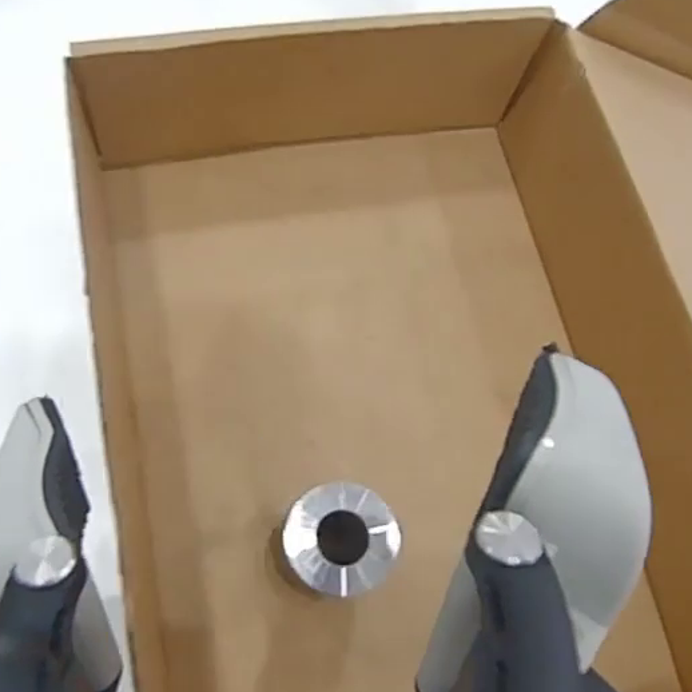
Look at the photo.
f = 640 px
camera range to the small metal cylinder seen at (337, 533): 20.8 cm
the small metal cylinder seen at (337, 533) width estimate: 3.8 cm
